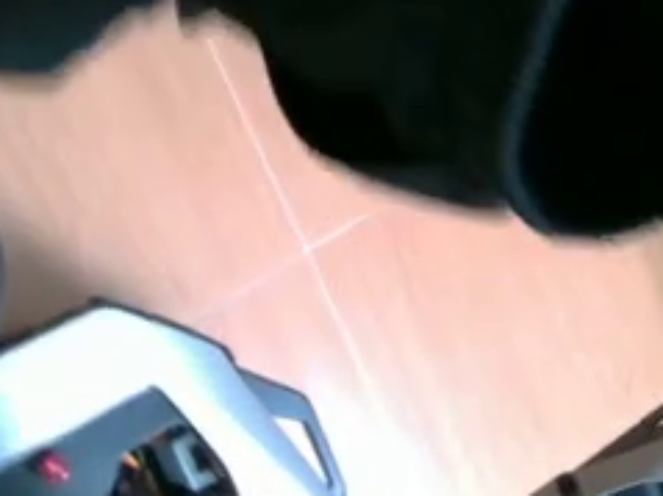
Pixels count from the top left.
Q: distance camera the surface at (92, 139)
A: 1.19 m
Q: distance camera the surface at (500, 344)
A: 1.53 m
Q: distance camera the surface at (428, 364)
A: 1.45 m
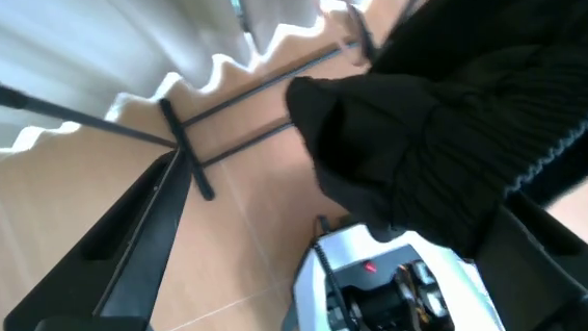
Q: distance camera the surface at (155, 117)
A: 1.24 m
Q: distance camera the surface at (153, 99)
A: 1.23 m
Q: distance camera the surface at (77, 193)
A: 1.25 m
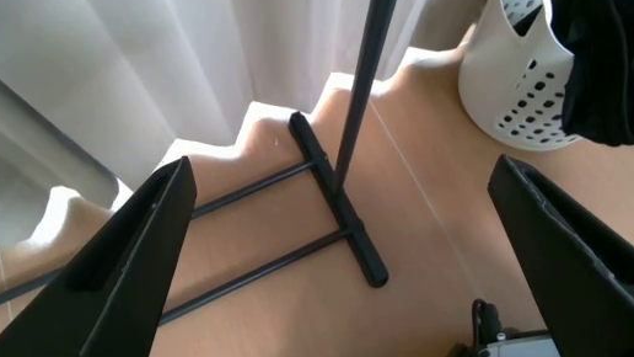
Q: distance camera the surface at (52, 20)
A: 0.46 m
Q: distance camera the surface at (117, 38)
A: 0.56 m
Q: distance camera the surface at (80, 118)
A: 0.57 m
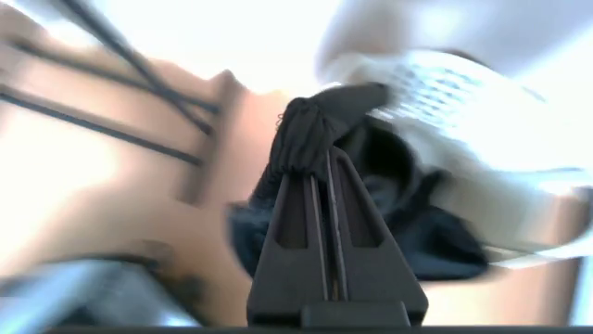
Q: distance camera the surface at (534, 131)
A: 0.55 m
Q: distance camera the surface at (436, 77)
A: 0.62 m
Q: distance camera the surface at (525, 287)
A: 0.78 m
